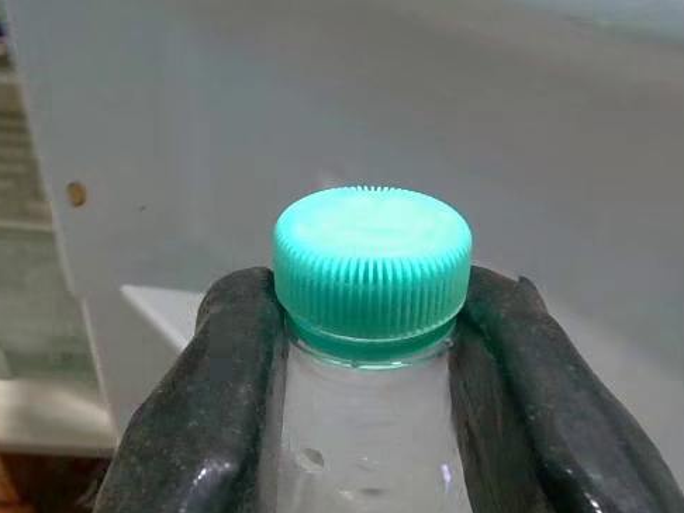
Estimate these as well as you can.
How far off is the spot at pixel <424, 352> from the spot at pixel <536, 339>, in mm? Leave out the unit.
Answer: 16
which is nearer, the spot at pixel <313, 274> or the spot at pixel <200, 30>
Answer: spot at pixel <313, 274>
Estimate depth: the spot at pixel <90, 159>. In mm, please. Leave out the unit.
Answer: 291
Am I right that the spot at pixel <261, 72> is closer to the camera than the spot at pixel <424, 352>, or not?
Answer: no
